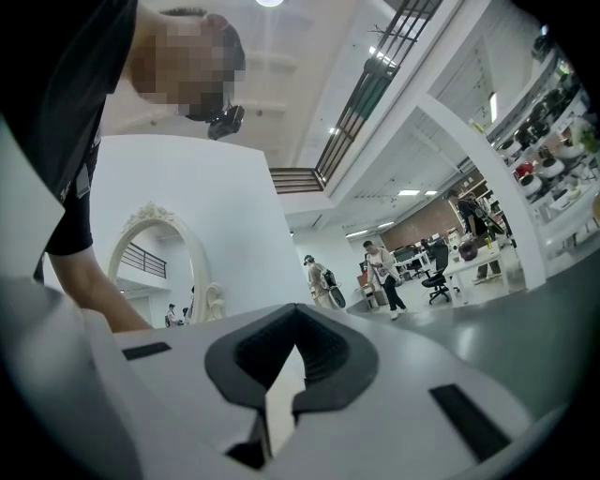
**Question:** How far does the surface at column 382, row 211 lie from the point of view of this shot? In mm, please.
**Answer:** 4631 mm

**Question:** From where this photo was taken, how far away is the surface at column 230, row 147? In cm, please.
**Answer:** 85 cm

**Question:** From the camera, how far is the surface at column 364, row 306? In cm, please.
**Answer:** 350 cm

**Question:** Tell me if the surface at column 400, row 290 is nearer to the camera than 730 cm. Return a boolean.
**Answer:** True

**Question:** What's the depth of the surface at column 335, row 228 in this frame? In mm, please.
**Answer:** 4407 mm

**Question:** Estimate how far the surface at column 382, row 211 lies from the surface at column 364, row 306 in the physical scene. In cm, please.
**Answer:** 328 cm

